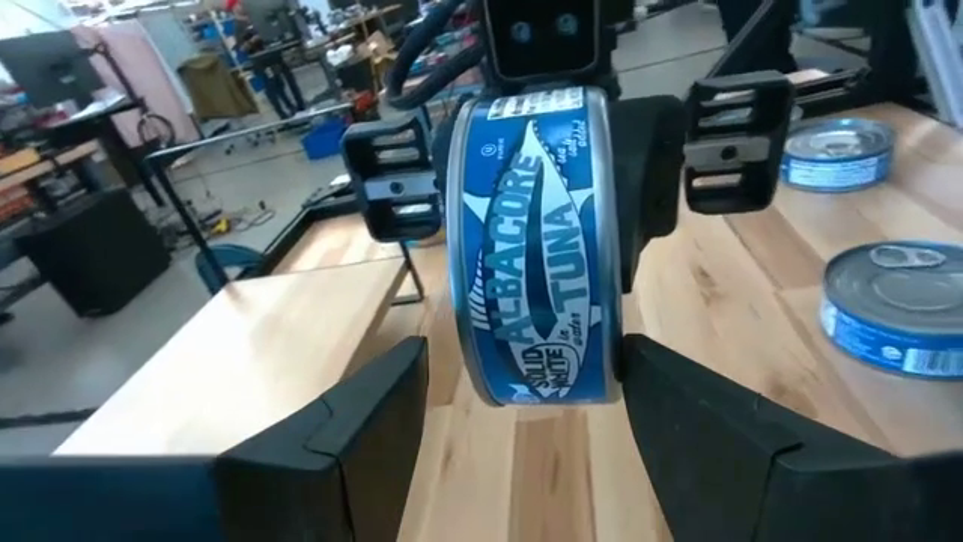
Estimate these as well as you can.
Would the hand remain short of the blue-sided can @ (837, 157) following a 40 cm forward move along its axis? No.
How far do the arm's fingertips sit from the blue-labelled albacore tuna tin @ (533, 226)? About 3.1 cm straight-line.
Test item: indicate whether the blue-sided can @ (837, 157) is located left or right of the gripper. I'd say right.
